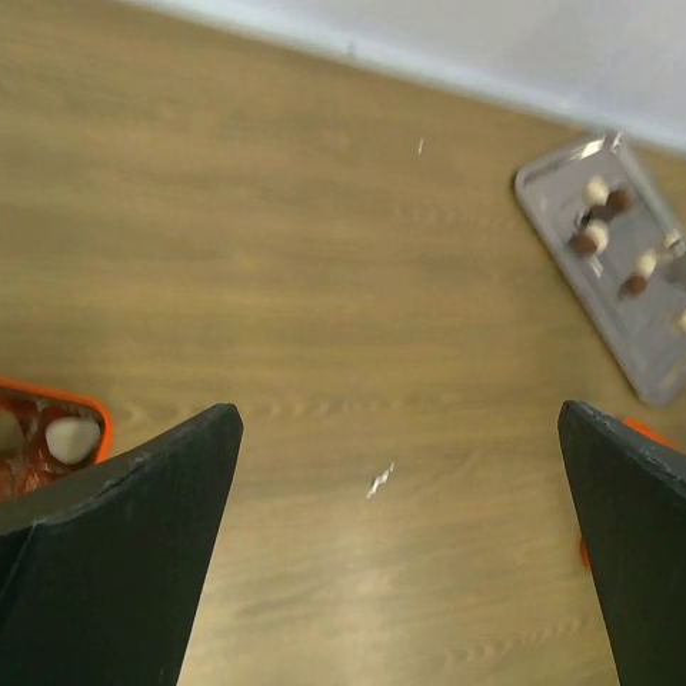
Q: Is the small white scrap at <380, 479> beyond where the jaws end up after a 10 centimeters advance along their pointing direction?
A: yes
Q: lateral offset of the small white scrap at <380, 479> from the gripper fingers?
A: left by 1.9 centimeters
